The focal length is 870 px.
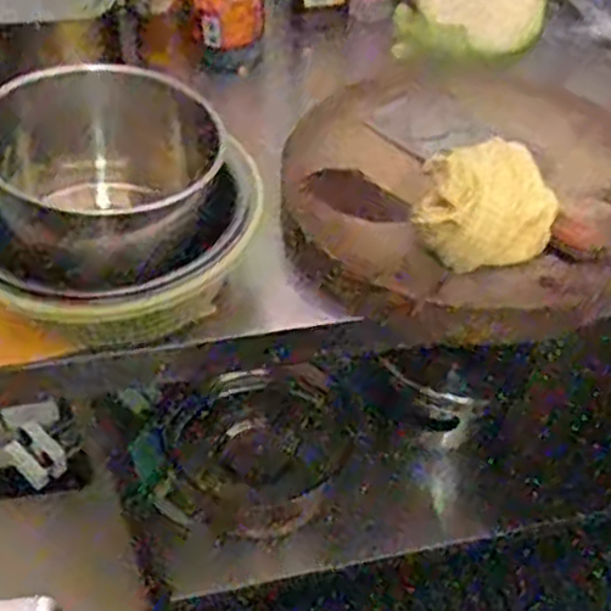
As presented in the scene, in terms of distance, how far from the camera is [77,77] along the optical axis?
76.8 centimetres

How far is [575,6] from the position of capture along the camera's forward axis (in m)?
1.168

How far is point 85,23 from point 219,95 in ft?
0.623

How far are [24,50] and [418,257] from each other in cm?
54.4

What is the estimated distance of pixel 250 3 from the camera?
1.096 metres

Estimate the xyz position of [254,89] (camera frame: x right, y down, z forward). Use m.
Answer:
(-0.066, -0.283, 1.179)

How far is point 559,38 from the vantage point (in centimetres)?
120.9

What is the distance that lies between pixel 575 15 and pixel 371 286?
56.9 cm

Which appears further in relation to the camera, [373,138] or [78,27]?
[78,27]

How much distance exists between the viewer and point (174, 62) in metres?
1.115

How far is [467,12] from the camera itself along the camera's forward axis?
3.524 feet

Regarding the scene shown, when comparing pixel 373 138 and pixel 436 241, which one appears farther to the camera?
pixel 373 138

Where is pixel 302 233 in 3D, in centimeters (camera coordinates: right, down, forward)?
(-0.2, -6.9, 85.4)

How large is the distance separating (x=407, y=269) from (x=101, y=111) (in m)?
0.308

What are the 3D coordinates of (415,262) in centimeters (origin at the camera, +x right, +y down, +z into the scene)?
(10.3, -3.9, 81.5)

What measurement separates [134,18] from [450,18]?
1.246ft

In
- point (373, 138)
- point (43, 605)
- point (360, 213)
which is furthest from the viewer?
point (373, 138)

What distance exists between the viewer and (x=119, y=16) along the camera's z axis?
1069mm

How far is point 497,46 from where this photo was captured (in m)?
1.089

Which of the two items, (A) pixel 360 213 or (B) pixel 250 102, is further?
(B) pixel 250 102

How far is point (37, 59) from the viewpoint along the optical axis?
104.5cm

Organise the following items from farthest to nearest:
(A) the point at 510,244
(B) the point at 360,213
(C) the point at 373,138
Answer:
(C) the point at 373,138 > (B) the point at 360,213 > (A) the point at 510,244

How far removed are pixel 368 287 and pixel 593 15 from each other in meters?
0.565
